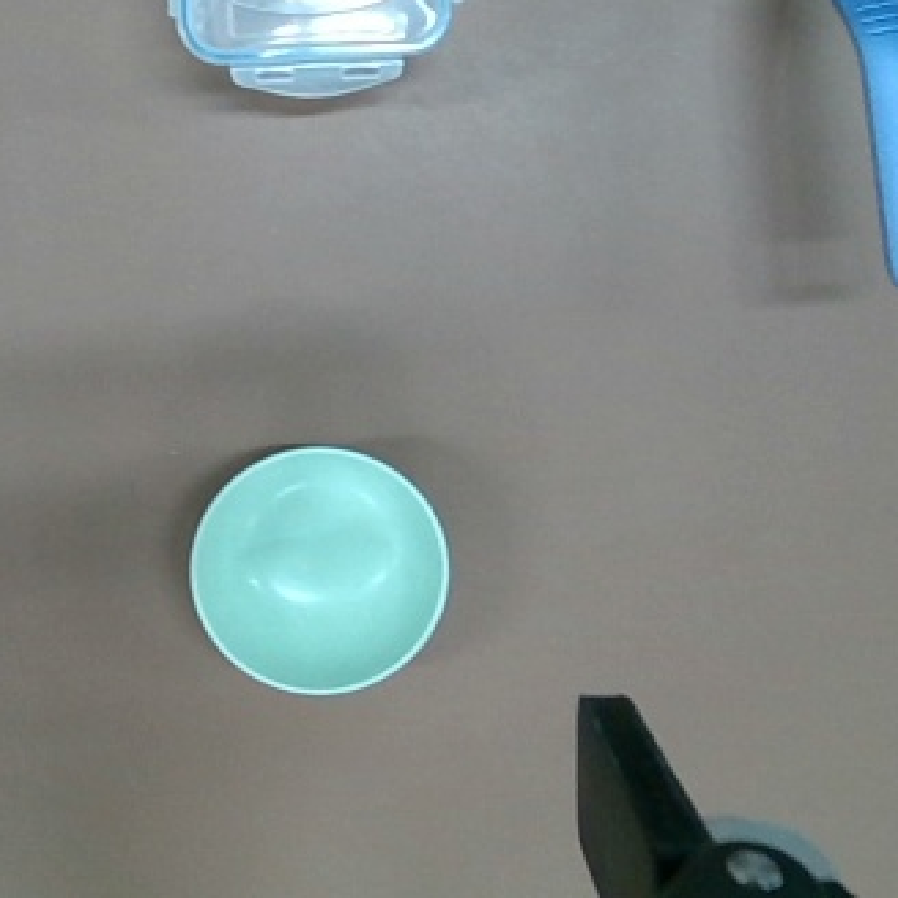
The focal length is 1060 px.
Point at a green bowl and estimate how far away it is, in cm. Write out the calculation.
Location: (318, 568)
Edges: (193, 570), (447, 570)
Size in pixels = 447 − 193 = 254 px
Physical size ≈ 13.6 cm
Depth = focal length × physical size / size in pixels = 1060 × 13.6 / 254 = 56.8 cm
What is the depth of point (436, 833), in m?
0.621
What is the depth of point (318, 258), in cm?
58.0
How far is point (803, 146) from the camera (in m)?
0.571
